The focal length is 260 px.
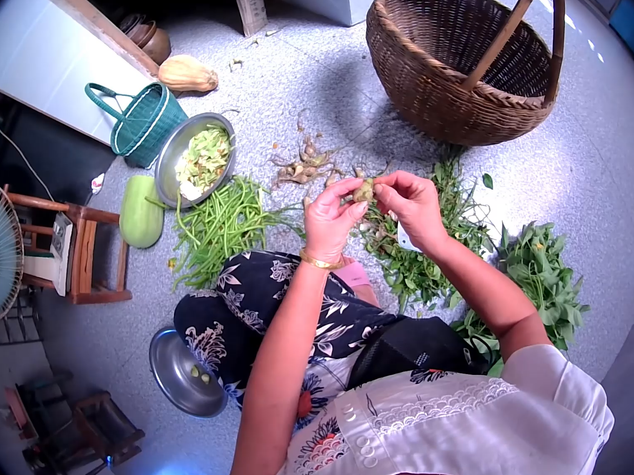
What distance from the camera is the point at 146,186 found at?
2.298 feet

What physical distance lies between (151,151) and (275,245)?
2.073ft

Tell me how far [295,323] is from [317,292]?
0.052m

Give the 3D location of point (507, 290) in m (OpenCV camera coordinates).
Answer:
(0.252, 0.070, 0.265)

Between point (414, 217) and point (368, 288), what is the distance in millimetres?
395

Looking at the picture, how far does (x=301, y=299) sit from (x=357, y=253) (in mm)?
409

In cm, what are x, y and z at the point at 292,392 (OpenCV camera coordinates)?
(-3.3, 20.6, 29.4)

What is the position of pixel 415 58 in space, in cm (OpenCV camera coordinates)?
(18.3, -33.3, 36.3)

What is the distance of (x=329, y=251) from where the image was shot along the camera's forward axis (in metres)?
0.325

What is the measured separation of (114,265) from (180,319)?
2.689 ft

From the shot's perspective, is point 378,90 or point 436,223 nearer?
point 436,223

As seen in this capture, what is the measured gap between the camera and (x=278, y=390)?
280mm

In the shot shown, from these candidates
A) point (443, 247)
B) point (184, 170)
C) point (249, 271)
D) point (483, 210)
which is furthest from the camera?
point (184, 170)

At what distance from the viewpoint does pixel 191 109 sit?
0.864 metres

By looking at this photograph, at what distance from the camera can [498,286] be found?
268 millimetres

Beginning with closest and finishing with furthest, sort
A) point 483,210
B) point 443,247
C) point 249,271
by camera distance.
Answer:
point 443,247, point 249,271, point 483,210

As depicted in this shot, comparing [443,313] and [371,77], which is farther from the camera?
[371,77]

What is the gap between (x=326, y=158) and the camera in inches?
29.18

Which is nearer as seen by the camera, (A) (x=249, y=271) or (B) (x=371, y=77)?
(A) (x=249, y=271)

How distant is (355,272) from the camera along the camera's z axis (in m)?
0.662

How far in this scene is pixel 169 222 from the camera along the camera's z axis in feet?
2.729

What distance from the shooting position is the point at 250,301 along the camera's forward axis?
36.2cm

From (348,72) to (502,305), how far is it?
83.9 cm
